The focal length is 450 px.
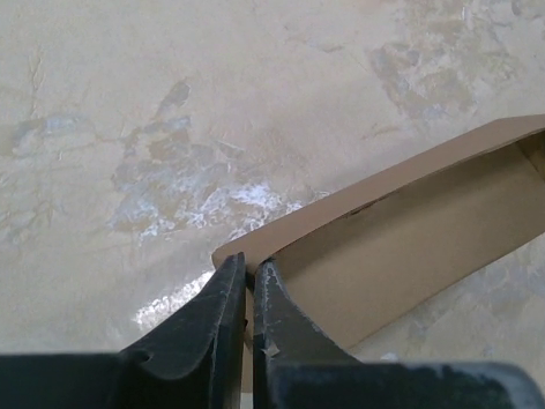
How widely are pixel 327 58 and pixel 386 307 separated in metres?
0.227

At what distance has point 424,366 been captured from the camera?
0.034m

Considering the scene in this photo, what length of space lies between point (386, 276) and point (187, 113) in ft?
0.601

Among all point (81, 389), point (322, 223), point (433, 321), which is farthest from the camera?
point (433, 321)

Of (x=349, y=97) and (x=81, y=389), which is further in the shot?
(x=349, y=97)

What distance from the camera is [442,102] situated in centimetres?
35.8

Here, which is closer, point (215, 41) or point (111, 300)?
point (111, 300)

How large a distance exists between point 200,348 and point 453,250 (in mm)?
156

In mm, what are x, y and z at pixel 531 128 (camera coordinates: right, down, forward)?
(119, -35, 204)

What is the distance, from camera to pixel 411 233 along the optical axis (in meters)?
0.199

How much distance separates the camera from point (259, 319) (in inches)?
3.73

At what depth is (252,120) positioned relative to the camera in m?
0.316

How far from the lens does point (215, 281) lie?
12.1 centimetres

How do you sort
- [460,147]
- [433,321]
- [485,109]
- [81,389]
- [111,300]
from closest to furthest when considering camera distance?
1. [81,389]
2. [460,147]
3. [111,300]
4. [433,321]
5. [485,109]

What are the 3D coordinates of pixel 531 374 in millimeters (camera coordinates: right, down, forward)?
(169, 111, 290)

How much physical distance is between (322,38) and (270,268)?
10.75 inches

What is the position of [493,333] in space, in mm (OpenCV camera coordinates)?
(146, 85, 296)

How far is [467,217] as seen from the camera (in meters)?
0.210

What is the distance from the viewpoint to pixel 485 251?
0.683 feet

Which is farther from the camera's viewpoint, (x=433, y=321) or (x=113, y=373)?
(x=433, y=321)

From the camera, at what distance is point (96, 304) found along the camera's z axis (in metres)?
0.253

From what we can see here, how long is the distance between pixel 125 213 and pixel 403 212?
165 millimetres

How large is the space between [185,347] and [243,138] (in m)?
0.241
